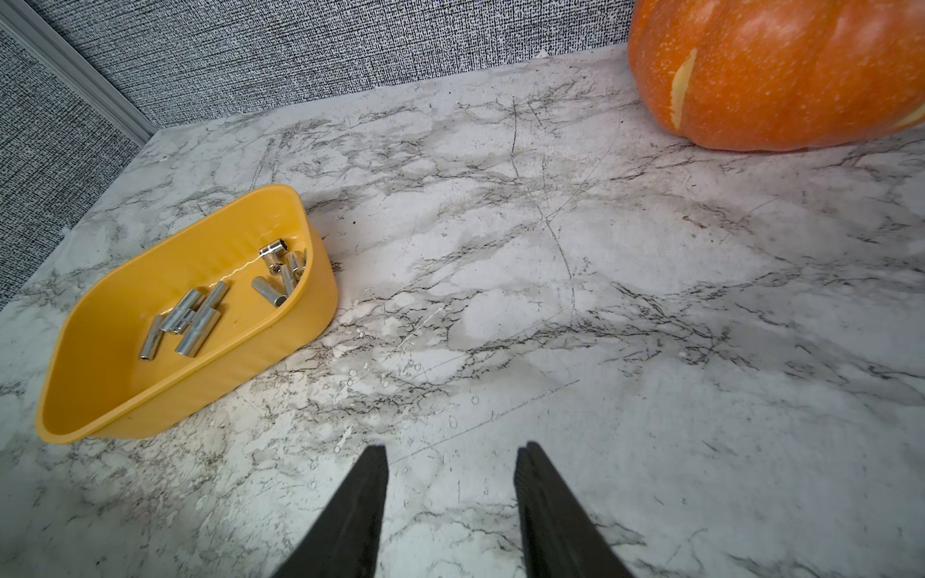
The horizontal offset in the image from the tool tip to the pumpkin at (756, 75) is 19.8 cm right.
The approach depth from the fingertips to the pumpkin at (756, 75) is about 18.3 cm.
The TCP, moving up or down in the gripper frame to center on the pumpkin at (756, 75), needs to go 10.5 cm up.
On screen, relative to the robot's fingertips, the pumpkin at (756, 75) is higher.
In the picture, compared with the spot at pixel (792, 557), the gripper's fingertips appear higher.
